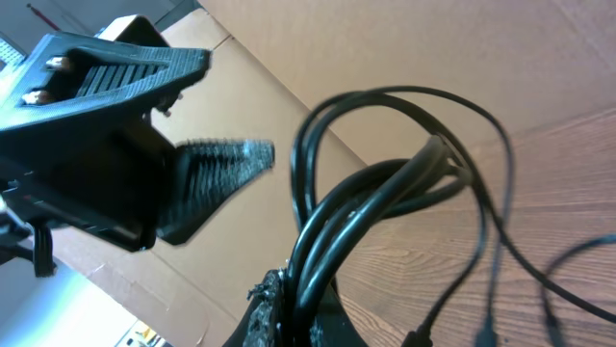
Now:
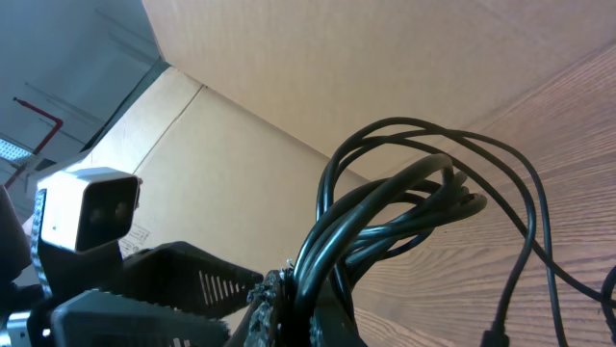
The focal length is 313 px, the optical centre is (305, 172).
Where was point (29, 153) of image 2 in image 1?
hidden
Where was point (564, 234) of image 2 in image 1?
[591, 272]
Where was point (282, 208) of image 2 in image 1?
[283, 179]
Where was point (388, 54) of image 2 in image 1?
[439, 45]
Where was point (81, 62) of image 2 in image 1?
out of view
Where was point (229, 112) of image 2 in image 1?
[251, 69]
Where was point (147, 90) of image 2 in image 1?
[172, 26]
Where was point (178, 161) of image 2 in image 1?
[189, 107]
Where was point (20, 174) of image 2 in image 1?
hidden
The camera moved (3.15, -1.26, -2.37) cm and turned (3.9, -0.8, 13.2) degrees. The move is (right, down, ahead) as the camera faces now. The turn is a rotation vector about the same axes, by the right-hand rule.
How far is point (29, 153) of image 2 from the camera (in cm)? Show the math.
Same point in image 1: hidden, so can't triangulate
Estimated depth ≈ 256.5 cm
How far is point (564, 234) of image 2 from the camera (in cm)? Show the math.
Same point in image 1: (591, 272)
Lens distortion: small
With the camera's turn undone = (591, 272) rotated by (-3.9, 0.8, -13.2) degrees = (622, 226)
Parallax in x = 622 - 564 = 58 px
Pixels from centre = 622 - 305 = 317 px
Depth = (focal length * move right - pixels from centre * move ahead) / parallax = (313 * 3.15 - 317 * (-2.37)) / 58 = (985.95 - (-751.29)) / 58 = 1737.24 / 58 = 30.0 cm
